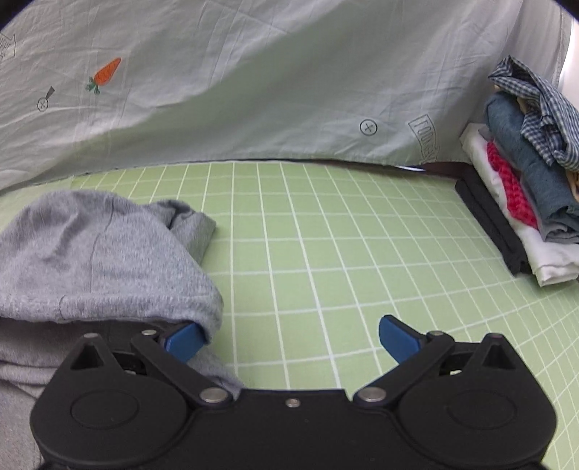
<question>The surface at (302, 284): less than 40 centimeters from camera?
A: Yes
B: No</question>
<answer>A</answer>
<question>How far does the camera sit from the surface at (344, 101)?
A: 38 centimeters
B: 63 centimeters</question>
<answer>A</answer>
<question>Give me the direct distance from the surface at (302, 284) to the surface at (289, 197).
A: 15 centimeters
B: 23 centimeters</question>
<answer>A</answer>
